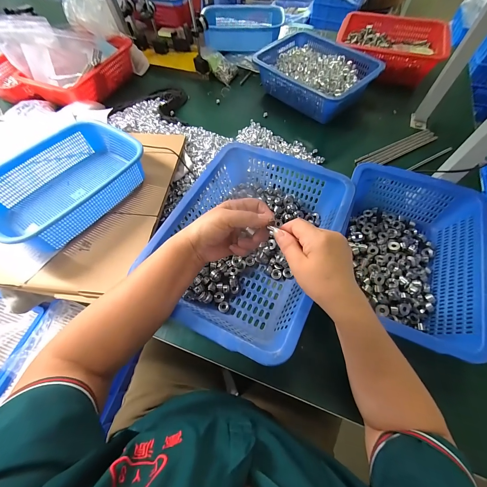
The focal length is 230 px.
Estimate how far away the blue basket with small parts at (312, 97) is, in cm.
69.9
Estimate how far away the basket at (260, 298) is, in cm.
43.7
